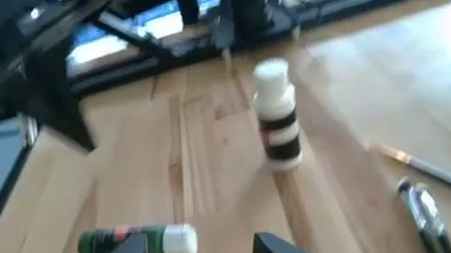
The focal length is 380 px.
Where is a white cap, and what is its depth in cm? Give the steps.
Location: (180, 234)
Edges: (162, 243), (196, 241)
Size in pixels = √((196 − 162)² + (243 − 241)²) = 34 px
True size ≈ 2.7 cm
Distance from the camera = focal length × true size / size in pixels = 380 × 2.7 / 34 = 30.2 cm
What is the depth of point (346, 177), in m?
0.334
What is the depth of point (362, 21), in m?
0.548
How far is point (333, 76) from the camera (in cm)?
46.3
